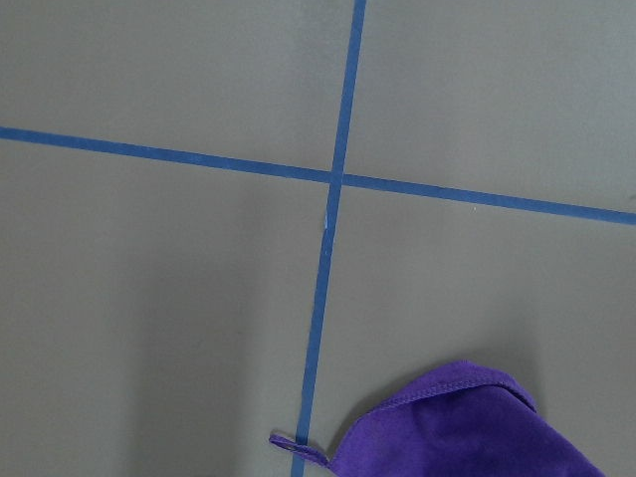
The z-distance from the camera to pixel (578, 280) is 0.391 metres.
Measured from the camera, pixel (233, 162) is 0.389 metres away.
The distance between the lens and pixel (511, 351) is 0.384 metres.
